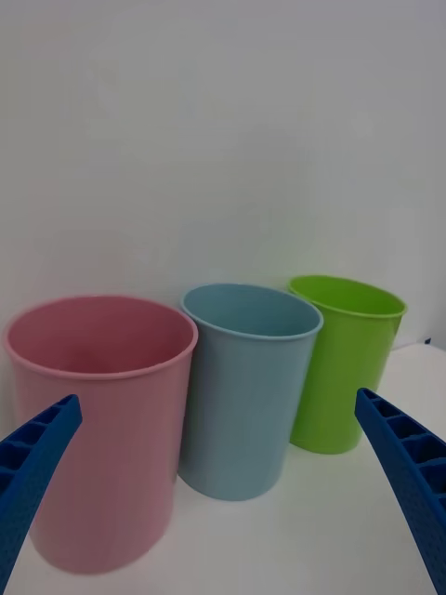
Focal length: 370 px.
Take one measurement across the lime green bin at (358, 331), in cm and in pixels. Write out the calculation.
True size ≈ 25.9 cm
Edges: (347, 279), (349, 449)
Size in pixels = √((349 - 347)² + (449 - 279)²) = 170 px
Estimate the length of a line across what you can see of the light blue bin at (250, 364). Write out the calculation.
True size ≈ 26.5 cm
Edges: (248, 497), (253, 285)
Size in pixels = √((253 - 248)² + (497 - 285)²) = 212 px
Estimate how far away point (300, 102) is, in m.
0.47
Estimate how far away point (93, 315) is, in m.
0.40
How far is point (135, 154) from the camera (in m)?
0.38
